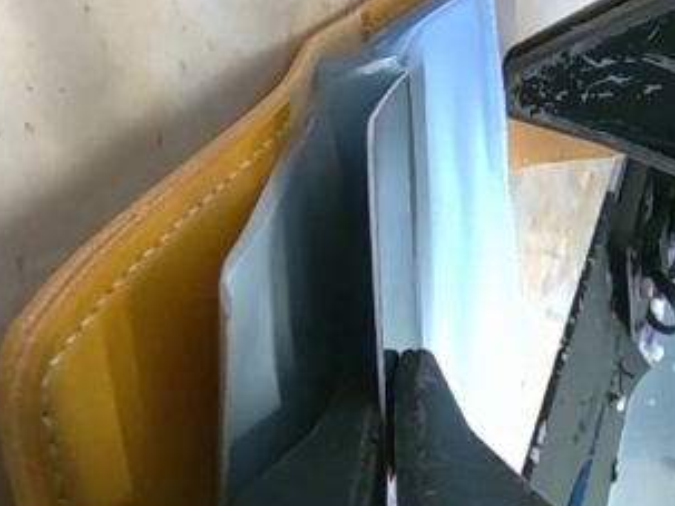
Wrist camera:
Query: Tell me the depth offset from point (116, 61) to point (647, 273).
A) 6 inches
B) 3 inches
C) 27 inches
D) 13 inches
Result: D
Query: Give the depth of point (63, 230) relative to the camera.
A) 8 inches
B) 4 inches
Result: B
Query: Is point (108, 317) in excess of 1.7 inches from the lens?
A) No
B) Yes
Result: B
